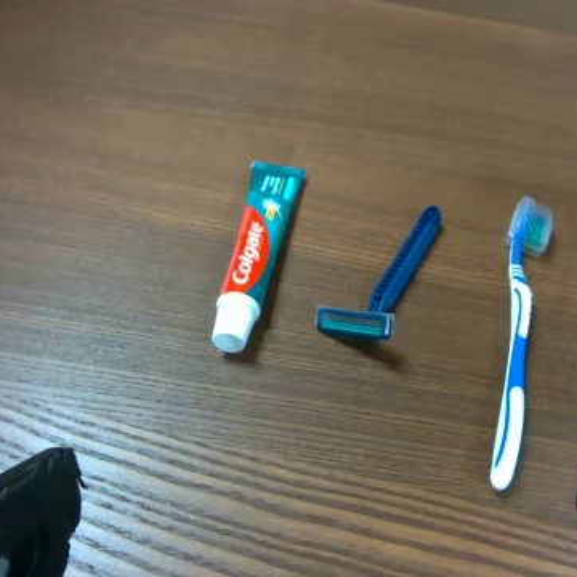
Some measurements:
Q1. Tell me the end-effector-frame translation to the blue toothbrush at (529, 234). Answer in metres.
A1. right by 0.118 metres; down by 0.036 metres; forward by 0.224 metres

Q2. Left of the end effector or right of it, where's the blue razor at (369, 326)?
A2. right

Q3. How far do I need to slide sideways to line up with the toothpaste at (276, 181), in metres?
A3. left by 0.035 metres

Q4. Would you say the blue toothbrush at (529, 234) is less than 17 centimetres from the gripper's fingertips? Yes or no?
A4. no

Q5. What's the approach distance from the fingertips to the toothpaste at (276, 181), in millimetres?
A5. about 248 millimetres

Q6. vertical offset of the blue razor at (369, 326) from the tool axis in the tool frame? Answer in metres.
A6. down by 0.057 metres

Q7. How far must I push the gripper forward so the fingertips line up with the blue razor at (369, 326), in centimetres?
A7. about 15.2 centimetres

